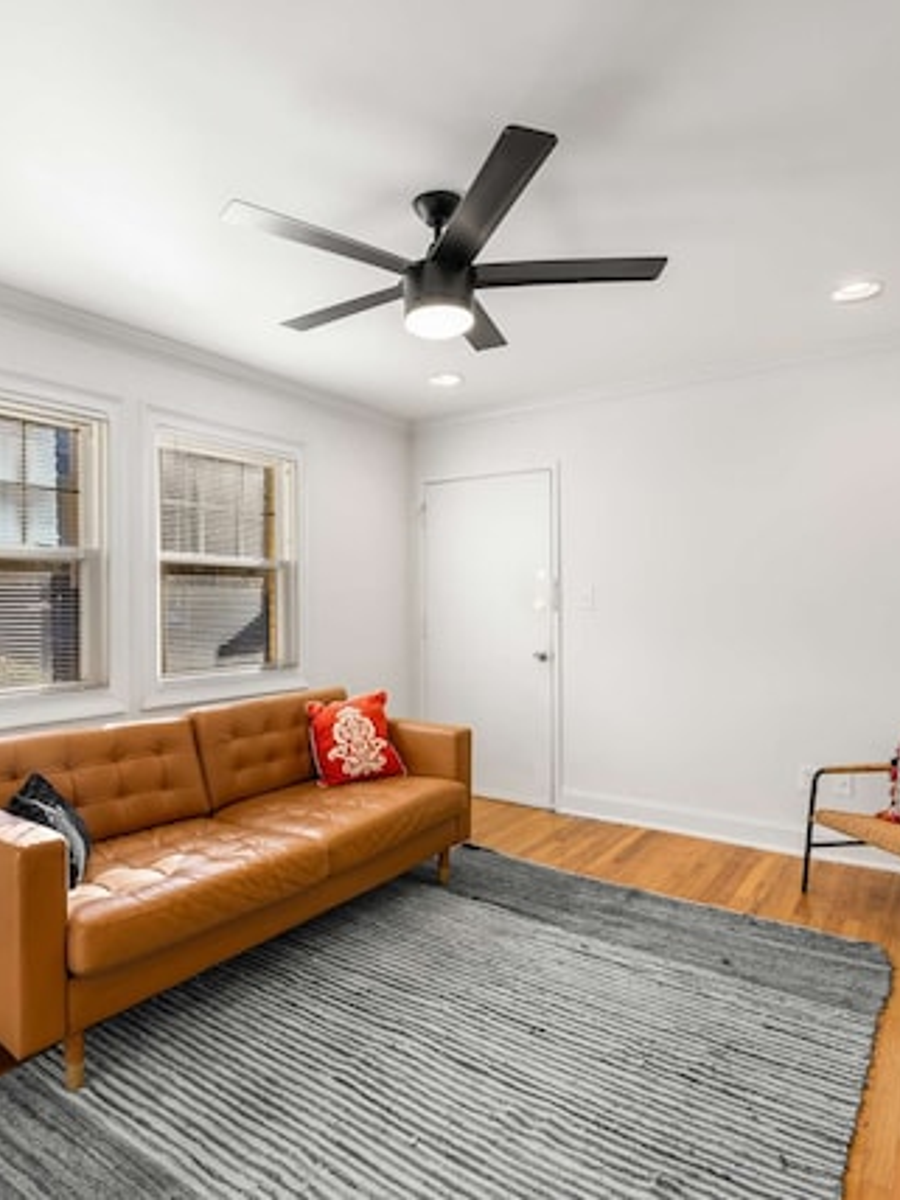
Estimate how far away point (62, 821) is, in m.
2.38
